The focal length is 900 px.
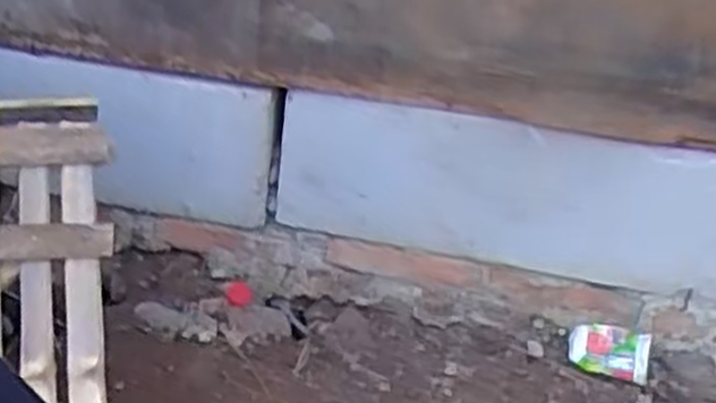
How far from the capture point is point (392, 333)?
3.739 feet

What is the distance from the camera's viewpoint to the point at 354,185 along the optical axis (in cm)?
112.4

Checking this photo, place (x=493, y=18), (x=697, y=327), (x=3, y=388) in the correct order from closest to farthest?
(x=3, y=388) → (x=493, y=18) → (x=697, y=327)

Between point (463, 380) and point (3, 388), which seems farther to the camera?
point (463, 380)

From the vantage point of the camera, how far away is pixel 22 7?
104.0cm

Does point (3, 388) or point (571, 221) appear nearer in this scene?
point (3, 388)

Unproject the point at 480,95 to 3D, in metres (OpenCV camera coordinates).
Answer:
(0.143, -0.124, 1.041)

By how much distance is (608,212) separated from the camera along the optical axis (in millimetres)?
1078

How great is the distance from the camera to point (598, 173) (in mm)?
1051

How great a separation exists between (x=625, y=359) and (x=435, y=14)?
476 mm

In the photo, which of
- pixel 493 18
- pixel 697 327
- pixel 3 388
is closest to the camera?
pixel 3 388

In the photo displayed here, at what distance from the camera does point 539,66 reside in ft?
3.40

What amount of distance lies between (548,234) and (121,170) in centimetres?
54.9

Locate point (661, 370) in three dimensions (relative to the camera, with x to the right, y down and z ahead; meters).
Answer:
(0.379, 0.212, 1.118)

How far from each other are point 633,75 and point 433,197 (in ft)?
0.92

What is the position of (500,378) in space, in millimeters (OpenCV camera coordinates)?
(173, 216, 1091)

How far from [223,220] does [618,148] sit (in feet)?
1.68

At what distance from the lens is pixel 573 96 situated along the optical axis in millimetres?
1039

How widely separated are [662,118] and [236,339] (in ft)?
1.89

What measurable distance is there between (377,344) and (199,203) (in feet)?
0.97

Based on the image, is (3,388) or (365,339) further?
(365,339)

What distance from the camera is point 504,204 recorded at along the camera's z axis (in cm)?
110.1

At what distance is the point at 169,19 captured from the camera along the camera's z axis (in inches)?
40.47
